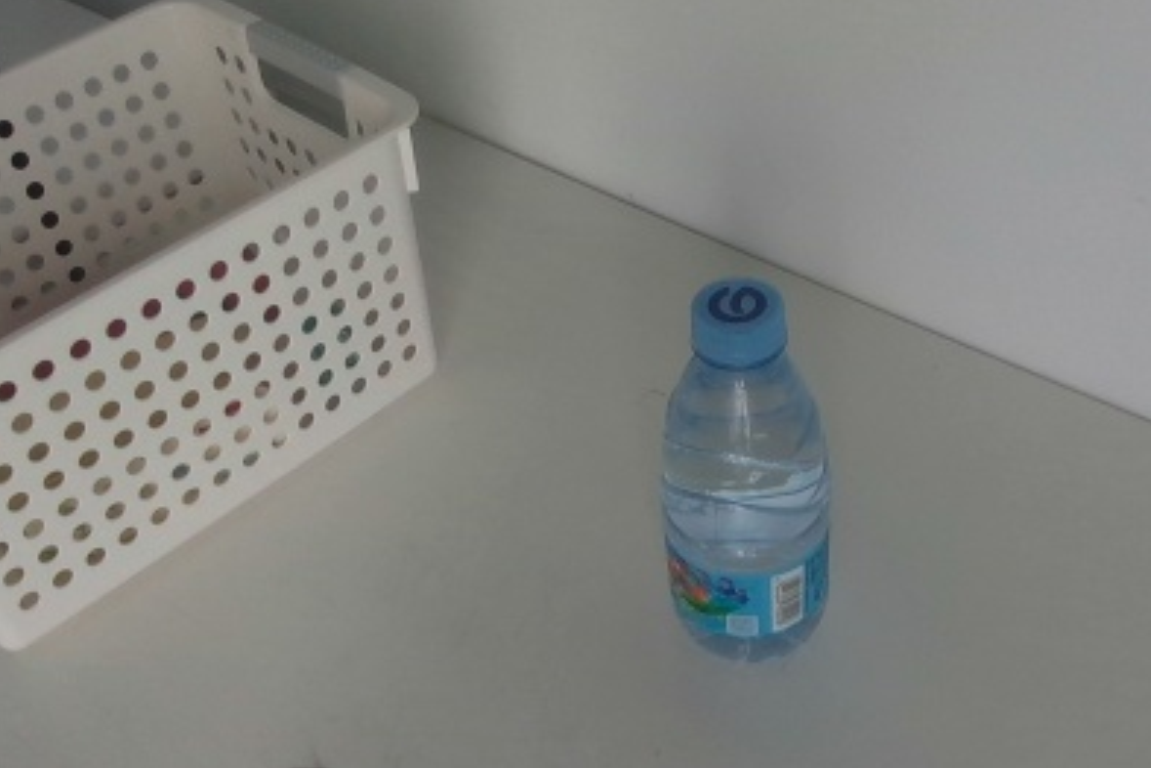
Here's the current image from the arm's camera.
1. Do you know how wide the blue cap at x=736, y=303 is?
About 3.1 cm
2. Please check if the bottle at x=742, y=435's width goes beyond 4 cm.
Yes
